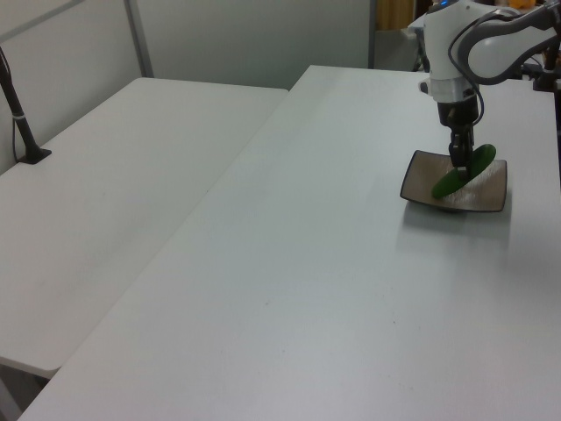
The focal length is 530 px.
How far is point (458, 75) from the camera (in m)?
0.999
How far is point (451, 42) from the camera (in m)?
0.969
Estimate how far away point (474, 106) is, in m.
1.044
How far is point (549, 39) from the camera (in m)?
0.837
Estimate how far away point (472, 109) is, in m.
1.042
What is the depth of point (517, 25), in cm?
84.4
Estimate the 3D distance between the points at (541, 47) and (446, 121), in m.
0.246
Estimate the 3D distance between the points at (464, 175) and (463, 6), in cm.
33.9
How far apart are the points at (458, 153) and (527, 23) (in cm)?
28.9
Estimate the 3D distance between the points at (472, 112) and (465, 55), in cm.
17.7
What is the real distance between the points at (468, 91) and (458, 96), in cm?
1.9
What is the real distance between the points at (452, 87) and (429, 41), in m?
0.096
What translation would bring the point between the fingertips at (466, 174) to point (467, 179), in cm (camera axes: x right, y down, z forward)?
-0.8, 1.3, -2.8
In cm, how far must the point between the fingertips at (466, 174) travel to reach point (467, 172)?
3.3
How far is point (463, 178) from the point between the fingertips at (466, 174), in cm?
3.3
